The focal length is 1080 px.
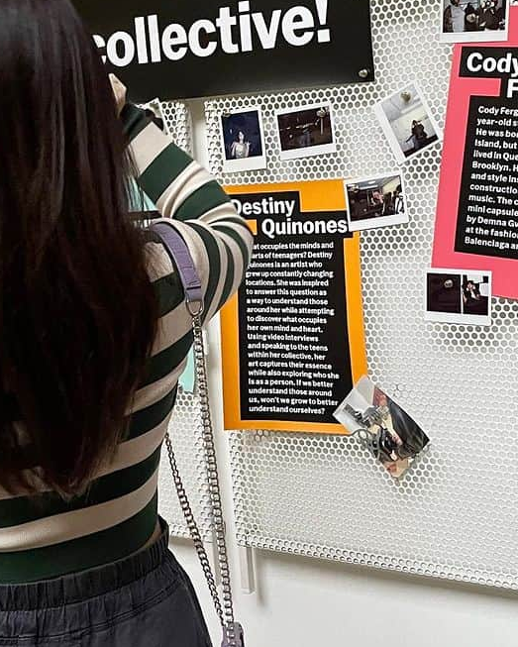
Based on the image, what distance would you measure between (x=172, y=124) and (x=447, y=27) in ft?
1.74

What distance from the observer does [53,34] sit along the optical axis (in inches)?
36.7

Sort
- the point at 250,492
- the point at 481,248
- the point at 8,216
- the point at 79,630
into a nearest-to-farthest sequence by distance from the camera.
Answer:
the point at 8,216
the point at 79,630
the point at 481,248
the point at 250,492

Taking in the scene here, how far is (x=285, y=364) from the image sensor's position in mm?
1840

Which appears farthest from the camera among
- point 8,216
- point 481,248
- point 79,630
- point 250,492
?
point 250,492

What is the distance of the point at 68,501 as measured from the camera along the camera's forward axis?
1.08 meters

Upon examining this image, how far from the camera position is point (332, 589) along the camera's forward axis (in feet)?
6.36

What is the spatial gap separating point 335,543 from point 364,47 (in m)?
0.82

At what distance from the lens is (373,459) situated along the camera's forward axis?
1793 millimetres

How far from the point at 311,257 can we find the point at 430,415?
315 millimetres

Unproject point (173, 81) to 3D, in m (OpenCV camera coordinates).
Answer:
(-0.15, -0.42, 1.85)

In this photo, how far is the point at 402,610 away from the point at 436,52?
0.92 meters

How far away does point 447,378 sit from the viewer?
170 cm

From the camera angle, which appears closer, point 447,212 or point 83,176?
point 83,176

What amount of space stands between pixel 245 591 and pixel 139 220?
1163mm

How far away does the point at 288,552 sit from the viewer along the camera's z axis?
76.2 inches

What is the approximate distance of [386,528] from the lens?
1804 millimetres

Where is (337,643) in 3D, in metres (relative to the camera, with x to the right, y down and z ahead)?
(0.13, 0.55, 1.96)

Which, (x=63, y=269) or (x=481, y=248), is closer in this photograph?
(x=63, y=269)

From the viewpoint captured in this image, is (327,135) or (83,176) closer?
(83,176)

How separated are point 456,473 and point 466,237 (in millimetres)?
368

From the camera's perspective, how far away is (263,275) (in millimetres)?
1826

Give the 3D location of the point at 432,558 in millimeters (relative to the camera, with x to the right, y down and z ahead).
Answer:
(273, 368, 1768)
